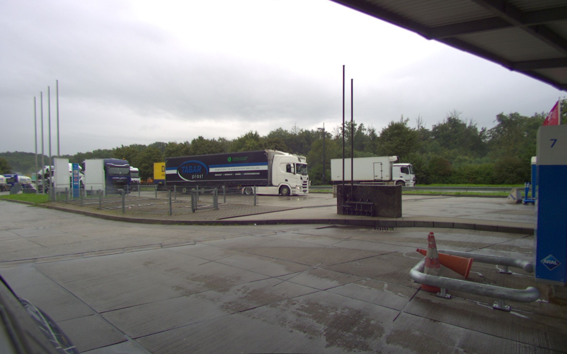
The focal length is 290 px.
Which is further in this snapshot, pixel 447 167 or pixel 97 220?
pixel 447 167

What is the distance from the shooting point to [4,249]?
21.6 ft

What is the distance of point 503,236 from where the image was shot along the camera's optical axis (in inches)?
282

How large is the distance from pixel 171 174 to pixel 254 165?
1097 cm

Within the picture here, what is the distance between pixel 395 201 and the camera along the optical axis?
9517 mm

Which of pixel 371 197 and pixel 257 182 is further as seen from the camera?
pixel 257 182

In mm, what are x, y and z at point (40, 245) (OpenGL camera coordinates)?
(-5611, -1593, -6918)

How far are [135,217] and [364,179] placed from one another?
30.2 m

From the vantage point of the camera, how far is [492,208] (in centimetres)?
1352

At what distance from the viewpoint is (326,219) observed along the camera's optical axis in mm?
9613

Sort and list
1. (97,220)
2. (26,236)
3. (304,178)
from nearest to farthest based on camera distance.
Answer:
(26,236)
(97,220)
(304,178)

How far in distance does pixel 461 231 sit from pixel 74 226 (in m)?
12.0

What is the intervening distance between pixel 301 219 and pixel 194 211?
4.70 meters

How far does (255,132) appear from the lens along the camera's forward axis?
57.0m

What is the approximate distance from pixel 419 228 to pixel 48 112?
3156 centimetres

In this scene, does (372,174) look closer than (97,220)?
No

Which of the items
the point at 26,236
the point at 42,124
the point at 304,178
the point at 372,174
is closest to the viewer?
the point at 26,236

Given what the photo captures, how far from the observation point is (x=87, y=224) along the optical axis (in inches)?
415

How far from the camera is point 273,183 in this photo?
2596cm

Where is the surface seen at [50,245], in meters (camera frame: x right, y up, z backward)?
(-5.37, -1.59, -6.93)

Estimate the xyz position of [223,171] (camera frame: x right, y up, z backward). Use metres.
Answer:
(-5.37, 0.38, -28.64)

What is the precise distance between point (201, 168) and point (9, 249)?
2349 cm

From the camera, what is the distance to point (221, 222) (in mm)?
9582
